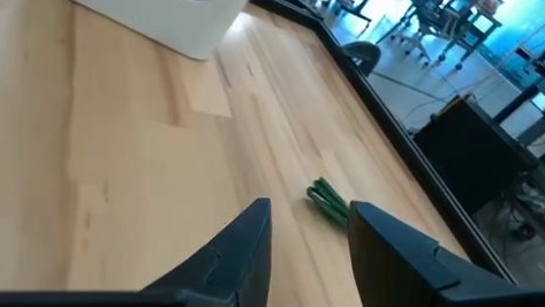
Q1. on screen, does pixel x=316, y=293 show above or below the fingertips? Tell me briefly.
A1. Pixel x=316, y=293 appears below the fingertips in the 2D image.

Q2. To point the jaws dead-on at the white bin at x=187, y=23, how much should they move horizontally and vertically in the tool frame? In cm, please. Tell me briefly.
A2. About 9.7cm left and 4.2cm up.

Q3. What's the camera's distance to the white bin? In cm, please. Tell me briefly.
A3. 35.0cm.

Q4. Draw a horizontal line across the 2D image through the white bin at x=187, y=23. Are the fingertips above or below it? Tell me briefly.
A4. The fingertips appear below the white bin at x=187, y=23 in the 2D image.

